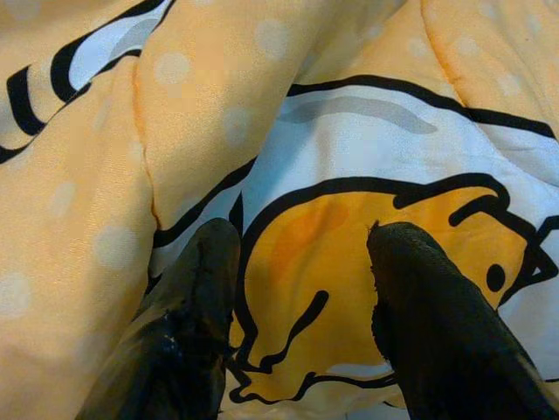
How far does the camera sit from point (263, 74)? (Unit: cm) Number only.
10.8

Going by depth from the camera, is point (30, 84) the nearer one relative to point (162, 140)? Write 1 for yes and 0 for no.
0

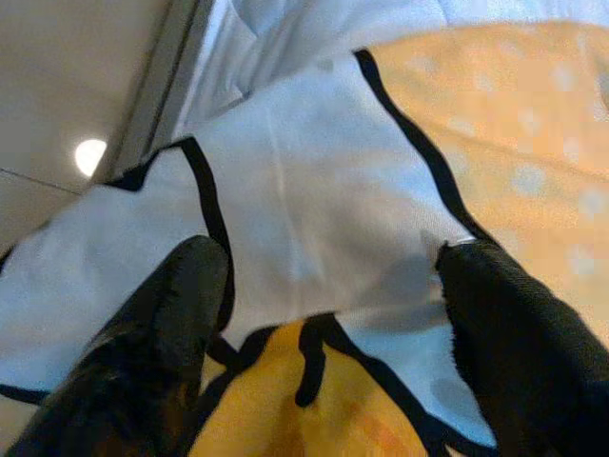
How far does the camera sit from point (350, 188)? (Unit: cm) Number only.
11.6

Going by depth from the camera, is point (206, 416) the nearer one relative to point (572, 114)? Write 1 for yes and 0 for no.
1

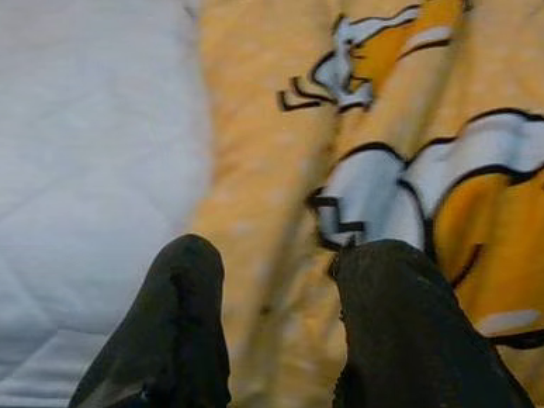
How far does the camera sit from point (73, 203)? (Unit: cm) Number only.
41.3

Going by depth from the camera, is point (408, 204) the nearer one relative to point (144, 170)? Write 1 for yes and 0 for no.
1

